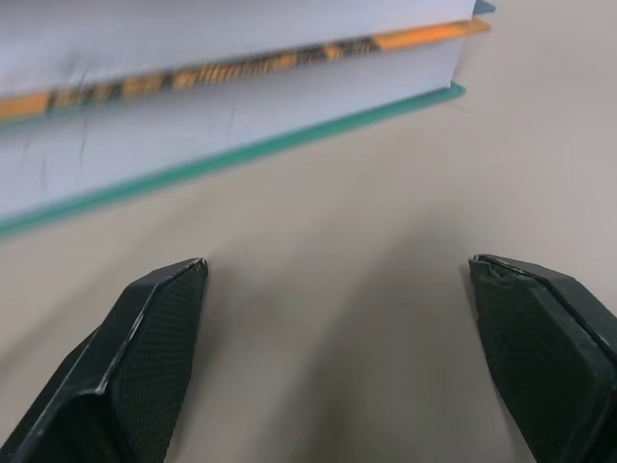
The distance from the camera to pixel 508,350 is 0.079 meters.
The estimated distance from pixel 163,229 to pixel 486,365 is 0.090 meters.
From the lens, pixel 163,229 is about 0.107 meters away.
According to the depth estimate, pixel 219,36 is 0.097 meters from the camera.
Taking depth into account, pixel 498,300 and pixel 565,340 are 0.020 meters apart.
